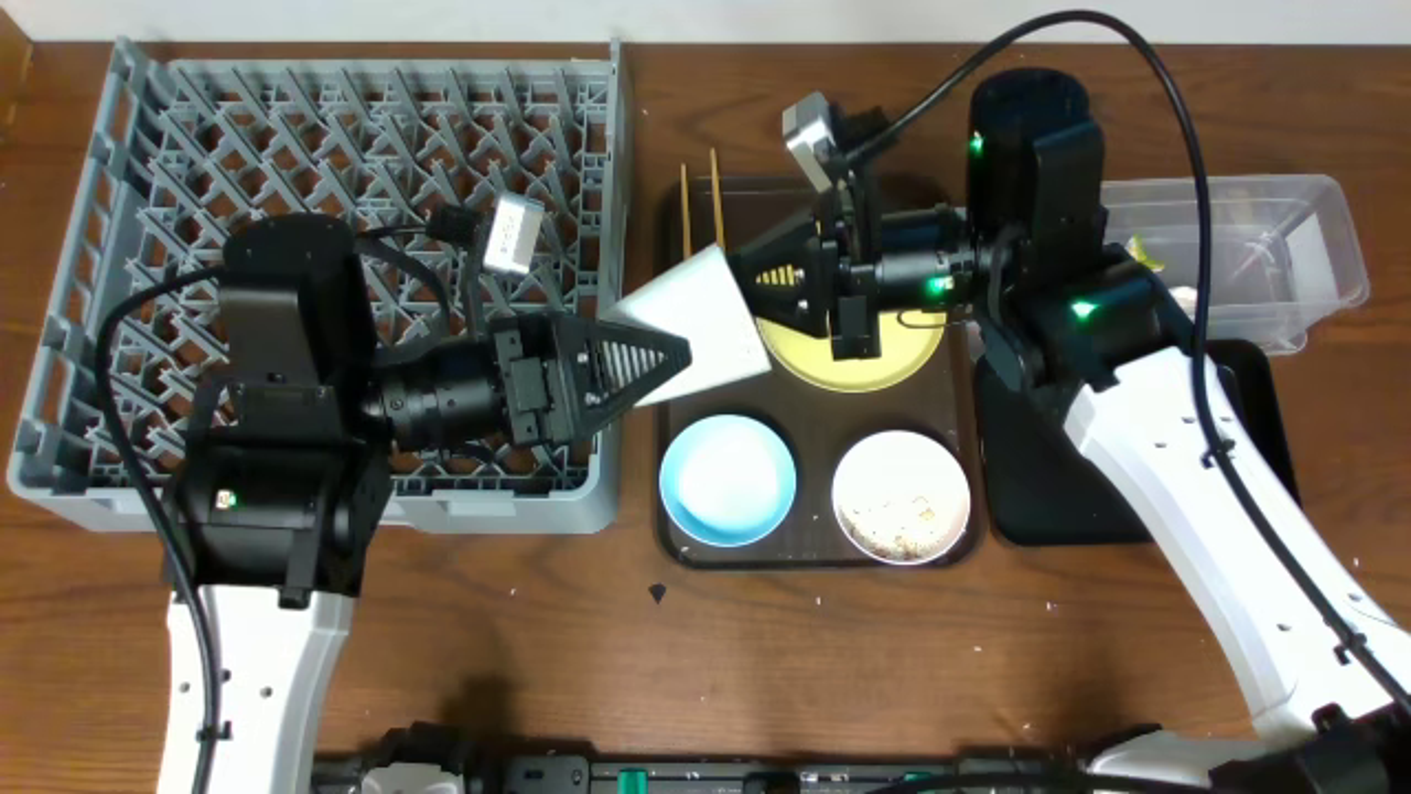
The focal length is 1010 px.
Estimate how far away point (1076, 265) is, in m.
0.537
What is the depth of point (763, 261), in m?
0.578
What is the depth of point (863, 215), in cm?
57.2
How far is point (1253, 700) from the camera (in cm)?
44.5
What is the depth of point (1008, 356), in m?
0.519
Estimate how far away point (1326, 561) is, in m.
0.434
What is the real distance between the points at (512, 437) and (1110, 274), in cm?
31.5
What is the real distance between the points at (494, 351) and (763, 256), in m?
0.172
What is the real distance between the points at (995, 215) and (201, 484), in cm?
40.5
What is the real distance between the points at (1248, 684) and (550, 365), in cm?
35.0
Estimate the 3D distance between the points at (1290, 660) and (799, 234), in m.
0.315
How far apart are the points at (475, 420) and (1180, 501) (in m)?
0.340
